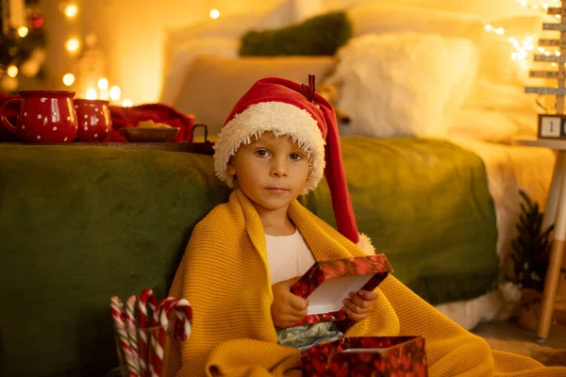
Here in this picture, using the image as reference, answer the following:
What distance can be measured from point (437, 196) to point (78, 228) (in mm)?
1194

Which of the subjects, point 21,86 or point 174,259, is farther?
point 21,86

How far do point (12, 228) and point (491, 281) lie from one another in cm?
155

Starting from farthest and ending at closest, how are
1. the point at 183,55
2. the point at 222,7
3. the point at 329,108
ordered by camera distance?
the point at 222,7
the point at 183,55
the point at 329,108

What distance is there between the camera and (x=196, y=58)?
302cm

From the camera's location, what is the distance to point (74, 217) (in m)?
1.20

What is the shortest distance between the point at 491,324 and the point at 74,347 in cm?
150

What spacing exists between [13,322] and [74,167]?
30cm

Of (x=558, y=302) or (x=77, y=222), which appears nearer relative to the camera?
(x=77, y=222)

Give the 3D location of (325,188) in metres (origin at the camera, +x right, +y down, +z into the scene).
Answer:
(0.11, 0.00, 1.72)

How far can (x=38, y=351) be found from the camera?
45.1 inches

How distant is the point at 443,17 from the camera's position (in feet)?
8.88

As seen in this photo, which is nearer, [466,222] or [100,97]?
[466,222]

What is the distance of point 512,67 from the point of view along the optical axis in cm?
253

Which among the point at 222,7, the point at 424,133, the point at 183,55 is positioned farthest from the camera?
the point at 222,7

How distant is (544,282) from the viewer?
6.75 ft

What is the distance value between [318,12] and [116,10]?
1684 mm

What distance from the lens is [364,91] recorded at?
7.89 feet

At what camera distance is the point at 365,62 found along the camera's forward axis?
2.44m

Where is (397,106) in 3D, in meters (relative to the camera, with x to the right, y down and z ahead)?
(0.41, -0.29, 2.35)

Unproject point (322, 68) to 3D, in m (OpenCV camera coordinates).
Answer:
(0.16, -0.49, 2.67)

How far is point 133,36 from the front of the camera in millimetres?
4367

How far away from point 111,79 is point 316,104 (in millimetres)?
3292
